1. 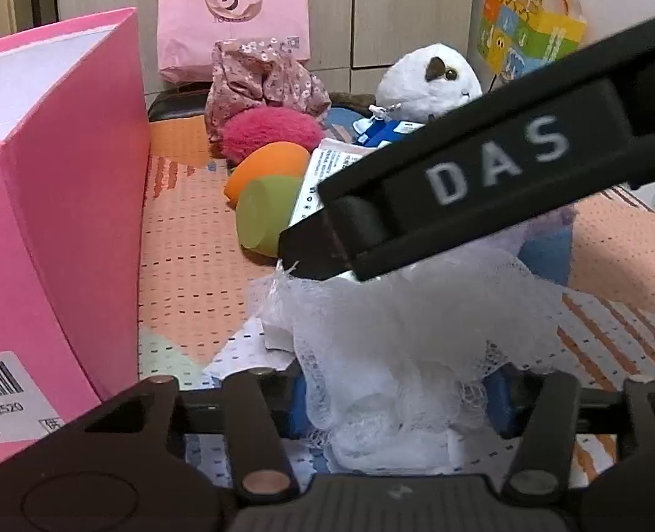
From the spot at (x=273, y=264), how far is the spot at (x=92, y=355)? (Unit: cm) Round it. 11 cm.
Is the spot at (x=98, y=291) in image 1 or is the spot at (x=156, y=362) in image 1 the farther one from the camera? The spot at (x=156, y=362) in image 1.
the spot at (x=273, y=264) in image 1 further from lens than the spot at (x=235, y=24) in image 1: No.
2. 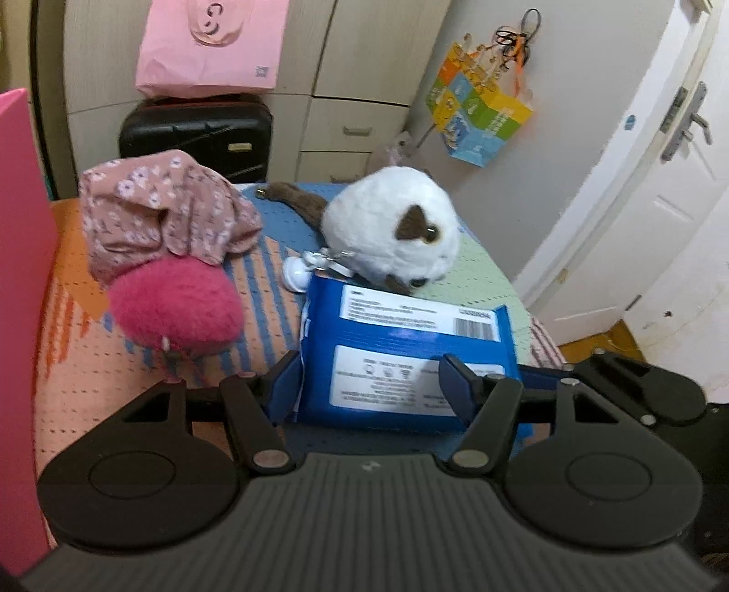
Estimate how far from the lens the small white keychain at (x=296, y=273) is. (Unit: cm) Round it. 19 cm.
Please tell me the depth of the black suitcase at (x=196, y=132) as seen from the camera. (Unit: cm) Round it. 58 cm.
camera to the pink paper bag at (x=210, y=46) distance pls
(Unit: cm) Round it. 53 cm.
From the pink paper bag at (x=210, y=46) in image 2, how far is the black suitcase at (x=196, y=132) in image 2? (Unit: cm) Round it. 20 cm.
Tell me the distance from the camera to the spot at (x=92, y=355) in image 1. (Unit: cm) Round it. 12 cm.
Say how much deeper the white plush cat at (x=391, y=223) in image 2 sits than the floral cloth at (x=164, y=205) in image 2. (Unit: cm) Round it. 6 cm.
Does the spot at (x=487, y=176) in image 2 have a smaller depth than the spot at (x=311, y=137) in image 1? No.
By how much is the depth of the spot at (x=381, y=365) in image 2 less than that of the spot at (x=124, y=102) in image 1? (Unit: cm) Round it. 7 cm.
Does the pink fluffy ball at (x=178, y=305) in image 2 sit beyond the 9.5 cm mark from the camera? Yes.
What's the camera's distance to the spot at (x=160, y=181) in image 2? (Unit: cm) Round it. 11 cm.
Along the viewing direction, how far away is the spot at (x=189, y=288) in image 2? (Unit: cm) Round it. 13 cm.
